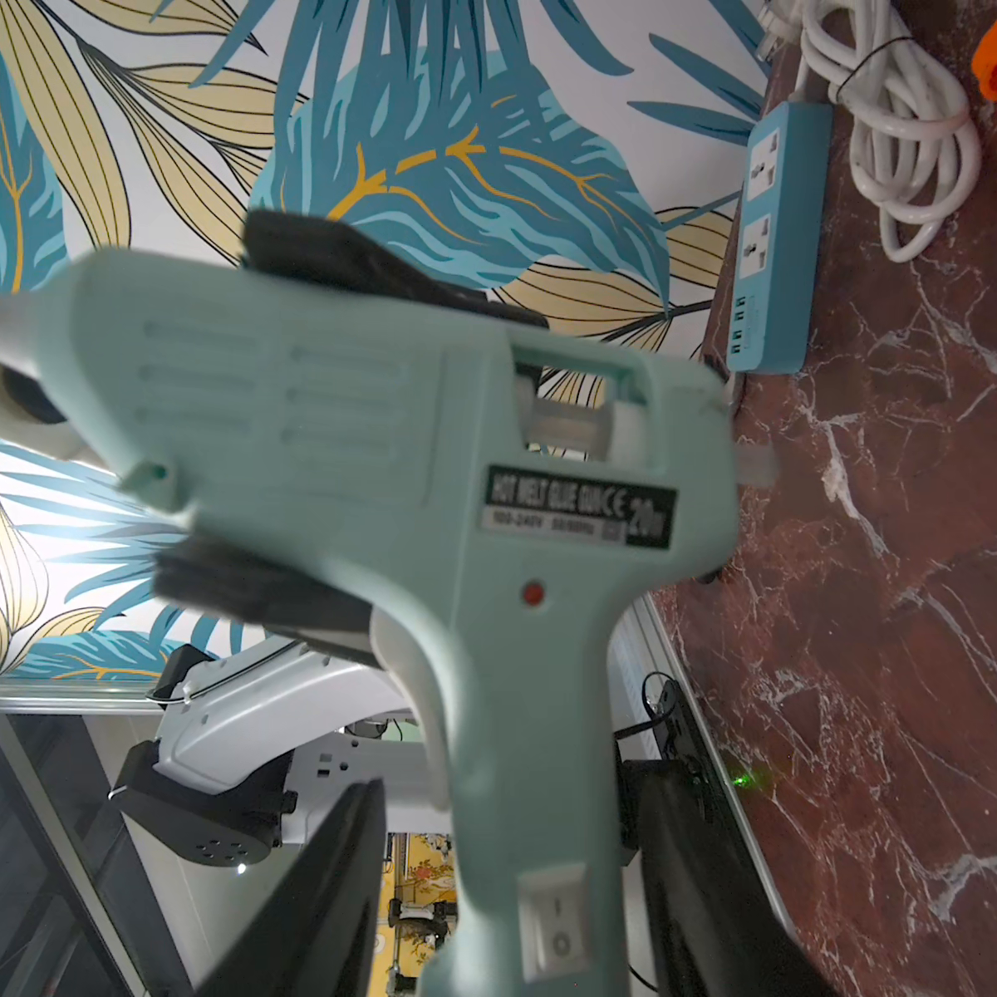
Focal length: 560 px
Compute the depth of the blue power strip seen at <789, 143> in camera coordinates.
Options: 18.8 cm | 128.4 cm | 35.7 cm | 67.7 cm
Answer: 35.7 cm
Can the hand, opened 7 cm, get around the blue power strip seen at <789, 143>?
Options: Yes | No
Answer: Yes
